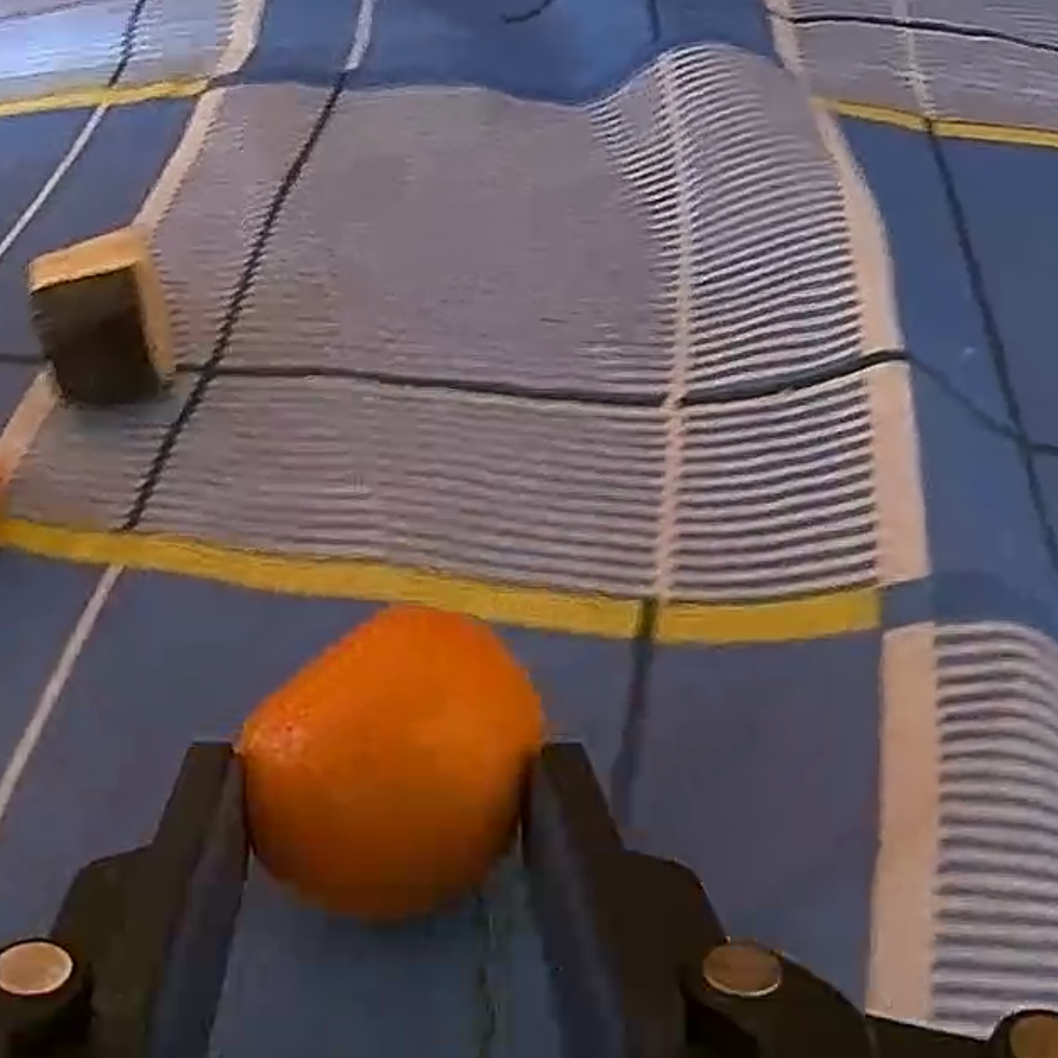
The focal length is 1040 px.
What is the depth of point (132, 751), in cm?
15.9
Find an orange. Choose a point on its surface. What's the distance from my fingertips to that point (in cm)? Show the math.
Where the fingertips would meet: pixel (390, 777), depth ≈ 12.9 cm
Orange: pixel (391, 751), depth ≈ 11.4 cm
Forward = object depth - fingertip depth = 11.4 - 12.9 = -1.5 cm
Right of the fingertips ≈ 0.0 cm
Down from the fingertips ≈ -0.7 cm
Straight-line distance = √(forward² + right² + down²) = √((-1.5)² + 0.0² + (-0.7)²) = 1.7 cm
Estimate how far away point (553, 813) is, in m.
0.103
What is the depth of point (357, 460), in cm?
19.2
